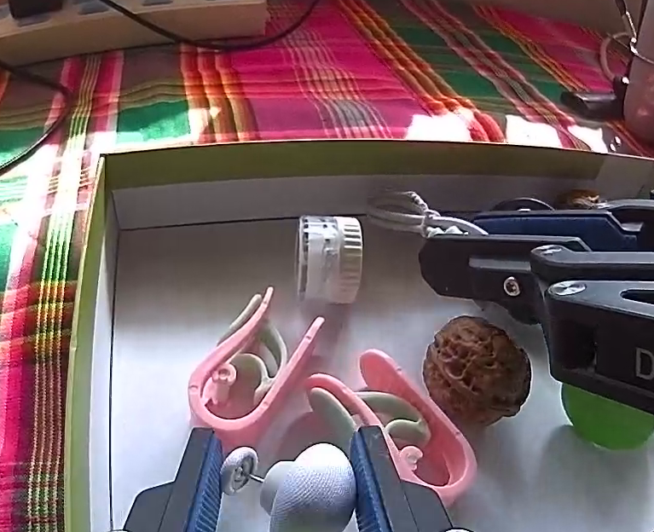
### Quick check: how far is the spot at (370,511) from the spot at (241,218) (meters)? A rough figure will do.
0.12 meters

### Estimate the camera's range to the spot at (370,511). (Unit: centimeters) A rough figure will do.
9 centimeters

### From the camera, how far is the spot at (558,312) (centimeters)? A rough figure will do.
9 centimeters

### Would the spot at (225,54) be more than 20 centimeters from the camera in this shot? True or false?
true

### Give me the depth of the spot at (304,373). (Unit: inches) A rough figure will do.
6 inches

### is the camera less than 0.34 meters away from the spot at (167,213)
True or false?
true

